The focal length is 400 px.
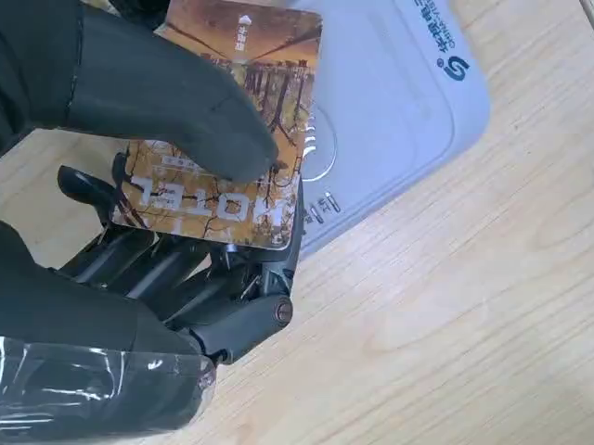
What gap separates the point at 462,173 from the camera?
0.627 ft

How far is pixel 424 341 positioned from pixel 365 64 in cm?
14.1

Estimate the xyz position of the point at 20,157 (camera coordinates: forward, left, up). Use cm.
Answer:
(15.1, 11.0, 2.6)

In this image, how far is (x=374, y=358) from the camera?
8.09 inches

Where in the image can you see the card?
[245, 208]

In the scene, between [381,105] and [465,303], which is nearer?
[381,105]

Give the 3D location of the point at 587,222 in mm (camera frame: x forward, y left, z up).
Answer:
(213, -145, 0)

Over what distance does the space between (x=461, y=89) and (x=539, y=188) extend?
0.085 meters

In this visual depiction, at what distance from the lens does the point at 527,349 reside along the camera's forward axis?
0.226 metres

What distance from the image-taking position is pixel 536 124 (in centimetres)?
19.3

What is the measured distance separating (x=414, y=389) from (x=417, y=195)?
105mm

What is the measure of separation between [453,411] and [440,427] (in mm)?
12

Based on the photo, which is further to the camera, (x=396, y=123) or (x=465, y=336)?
(x=465, y=336)

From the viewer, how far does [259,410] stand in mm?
199

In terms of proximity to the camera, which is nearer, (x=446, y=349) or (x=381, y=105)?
(x=381, y=105)

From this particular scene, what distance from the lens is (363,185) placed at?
149 millimetres

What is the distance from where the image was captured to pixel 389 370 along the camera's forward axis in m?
0.209

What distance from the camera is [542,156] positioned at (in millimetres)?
198

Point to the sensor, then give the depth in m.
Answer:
(400, 103), 0.145 m
